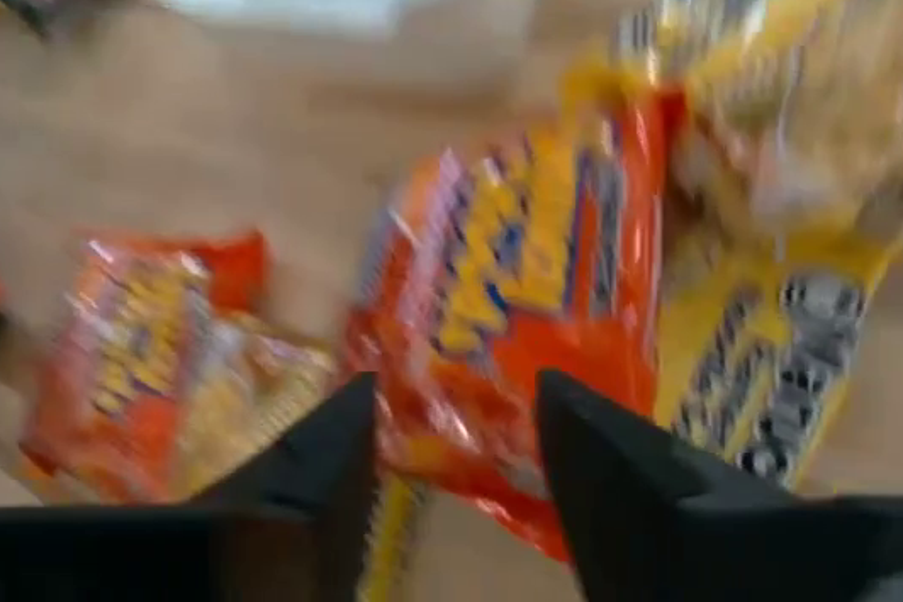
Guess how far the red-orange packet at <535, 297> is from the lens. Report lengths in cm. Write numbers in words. fifteen centimetres
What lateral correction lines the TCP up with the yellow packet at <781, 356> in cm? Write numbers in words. twelve centimetres right
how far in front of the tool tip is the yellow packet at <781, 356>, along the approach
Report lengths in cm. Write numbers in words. seven centimetres
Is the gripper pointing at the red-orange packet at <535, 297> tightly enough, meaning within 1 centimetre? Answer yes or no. no
